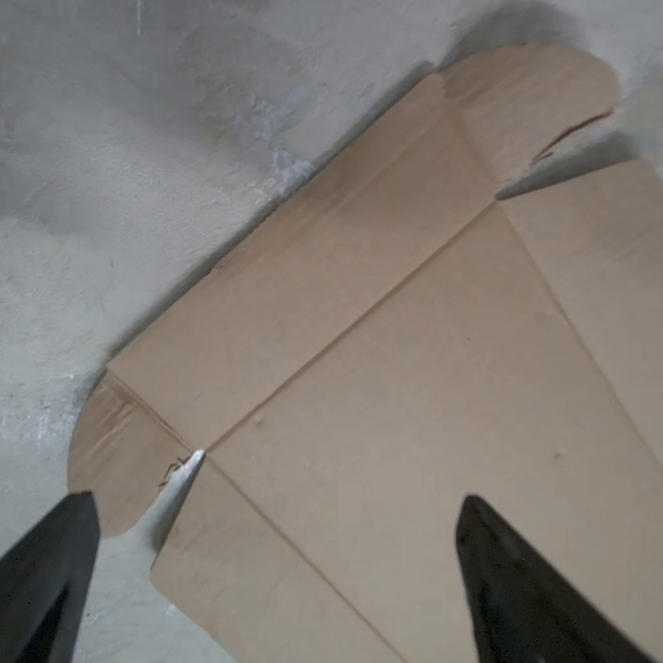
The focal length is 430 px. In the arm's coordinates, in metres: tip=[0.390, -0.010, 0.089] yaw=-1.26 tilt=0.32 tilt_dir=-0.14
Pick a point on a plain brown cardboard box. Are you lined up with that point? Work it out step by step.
Plain brown cardboard box: pixel (433, 343)
Where the gripper would land: (252, 385)
Error right in the picture ≈ 0.069 m
Error up in the picture ≈ 0.012 m
Picture right, in the arm's axes = (cos(yaw), sin(yaw)) = (cos(-1.26), sin(-1.26)) = (0.306, -0.952)
Picture up, in the arm's axes = (-sin(yaw), cos(yaw)) = (0.952, 0.306)
Move = error right × picture right + error up × picture up = 0.069 × (0.306, -0.952) + 0.012 × (0.952, 0.306) = (0.033, -0.062) m
Target = tip + move = (0.390, -0.010) + (0.033, -0.062) = (0.423, -0.072) m
Length of the move = √(0.033² + (-0.062)²) = 0.070 m
Lined up (within 0.02 m)? 0.070 ≥ 0.02, so no
